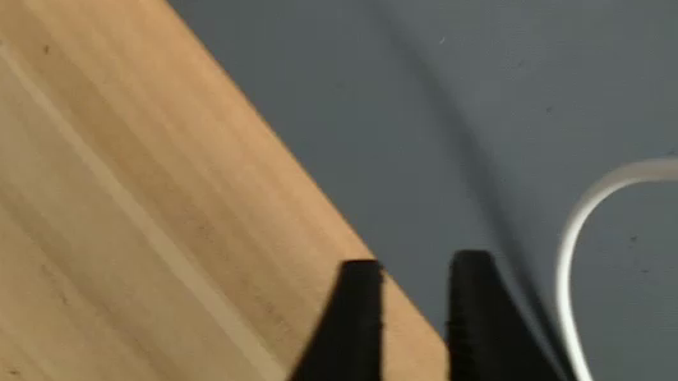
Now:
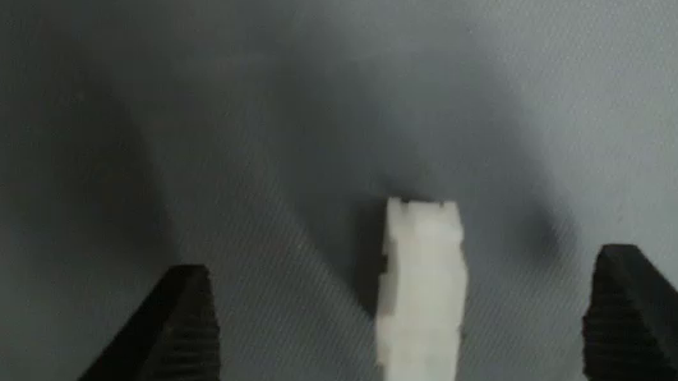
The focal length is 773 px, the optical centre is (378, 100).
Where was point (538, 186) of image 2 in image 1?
out of view
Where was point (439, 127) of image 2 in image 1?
out of view
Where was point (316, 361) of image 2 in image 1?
out of view
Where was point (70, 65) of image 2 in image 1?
out of view
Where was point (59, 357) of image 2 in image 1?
out of view
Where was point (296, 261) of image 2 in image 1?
out of view
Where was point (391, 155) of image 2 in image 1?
out of view
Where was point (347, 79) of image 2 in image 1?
out of view
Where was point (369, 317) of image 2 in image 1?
out of view
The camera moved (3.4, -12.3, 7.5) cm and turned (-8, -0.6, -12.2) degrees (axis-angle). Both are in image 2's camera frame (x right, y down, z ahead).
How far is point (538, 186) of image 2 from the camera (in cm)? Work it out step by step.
In image 1: out of view, so can't triangulate
Estimated depth ≈ 12.8 cm
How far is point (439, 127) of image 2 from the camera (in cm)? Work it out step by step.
In image 1: out of view, so can't triangulate
Estimated depth ≈ 12.6 cm
